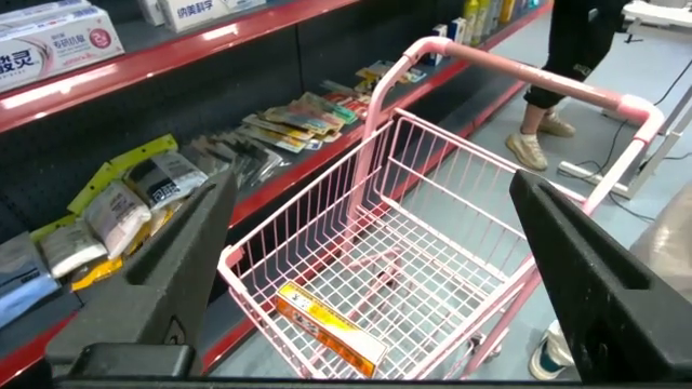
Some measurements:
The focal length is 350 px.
sensor-to-point at x=122, y=135 distance: 0.922 m
camera-to-point at x=338, y=148 distance: 1.120 m
distance from camera to the point at x=205, y=230: 0.104 m
Euclidean the point at x=567, y=103–the point at x=76, y=229: 2.389 m
farther from lens, the point at x=567, y=103 or the point at x=218, y=293: The point at x=567, y=103
range to the point at x=653, y=85: 2.174 m
estimated depth of the point at x=76, y=229: 0.846 m
est. distance the point at x=205, y=230 to the point at x=653, y=85: 2.941 m
